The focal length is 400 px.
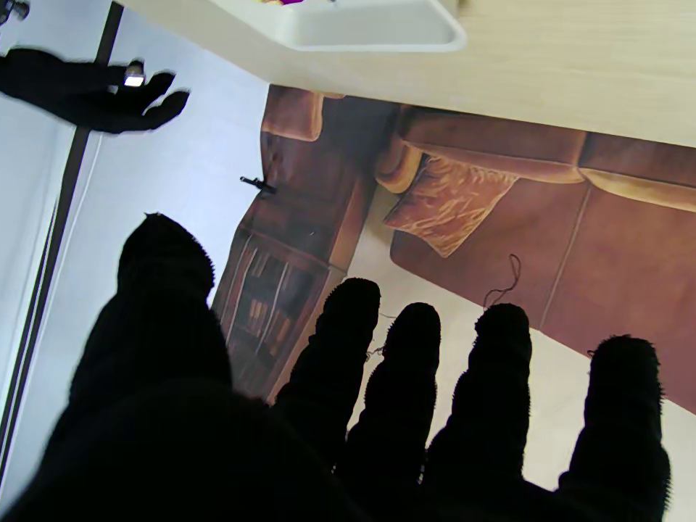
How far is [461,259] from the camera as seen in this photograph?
0.869 meters

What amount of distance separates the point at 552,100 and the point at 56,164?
986 mm

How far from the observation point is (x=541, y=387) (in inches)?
28.87

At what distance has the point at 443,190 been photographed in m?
0.861

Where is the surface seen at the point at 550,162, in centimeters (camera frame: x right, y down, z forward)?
(37.0, -18.1, 74.2)

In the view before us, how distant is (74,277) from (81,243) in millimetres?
93

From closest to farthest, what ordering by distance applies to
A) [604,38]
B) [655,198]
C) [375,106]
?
[604,38] → [655,198] → [375,106]

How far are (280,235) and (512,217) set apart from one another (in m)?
0.529

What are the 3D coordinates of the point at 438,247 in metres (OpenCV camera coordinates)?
(0.204, -0.031, 0.909)

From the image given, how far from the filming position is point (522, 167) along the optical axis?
0.772 metres

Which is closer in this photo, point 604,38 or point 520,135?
point 604,38

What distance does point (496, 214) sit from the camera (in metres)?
0.825

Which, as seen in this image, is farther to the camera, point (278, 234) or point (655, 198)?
point (278, 234)

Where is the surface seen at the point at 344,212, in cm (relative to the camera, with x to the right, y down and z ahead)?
(-1.0, -11.6, 93.3)

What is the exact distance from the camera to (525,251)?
0.780m

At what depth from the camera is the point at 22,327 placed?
0.930 meters

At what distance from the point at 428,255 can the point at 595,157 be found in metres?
0.368

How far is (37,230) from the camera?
0.882 meters

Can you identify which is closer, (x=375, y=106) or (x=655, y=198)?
(x=655, y=198)

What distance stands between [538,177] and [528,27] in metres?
0.449

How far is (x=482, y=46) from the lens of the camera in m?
0.421

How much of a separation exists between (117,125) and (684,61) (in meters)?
0.529

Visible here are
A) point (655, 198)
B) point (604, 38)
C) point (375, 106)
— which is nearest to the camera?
point (604, 38)
